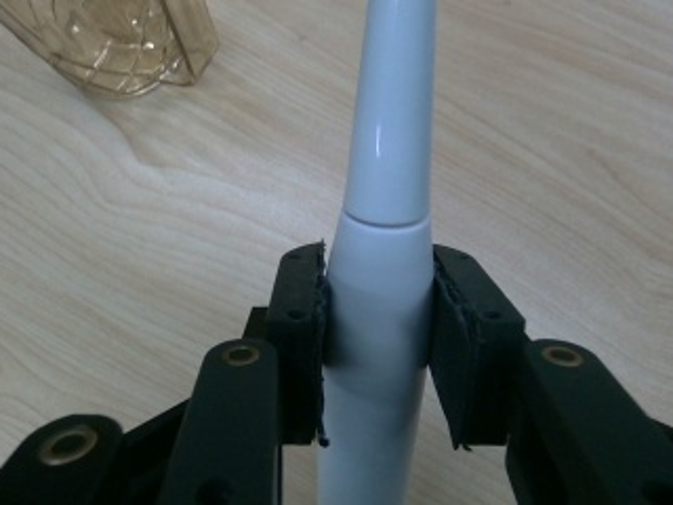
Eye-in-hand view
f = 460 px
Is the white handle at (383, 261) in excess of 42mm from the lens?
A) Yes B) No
A
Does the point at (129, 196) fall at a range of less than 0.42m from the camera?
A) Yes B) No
A
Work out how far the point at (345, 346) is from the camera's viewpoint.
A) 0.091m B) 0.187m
A
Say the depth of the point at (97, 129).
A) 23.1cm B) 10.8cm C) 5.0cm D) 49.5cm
A
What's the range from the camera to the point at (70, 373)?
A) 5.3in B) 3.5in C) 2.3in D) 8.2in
D
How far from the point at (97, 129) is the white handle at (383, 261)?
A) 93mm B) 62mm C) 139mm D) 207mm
D
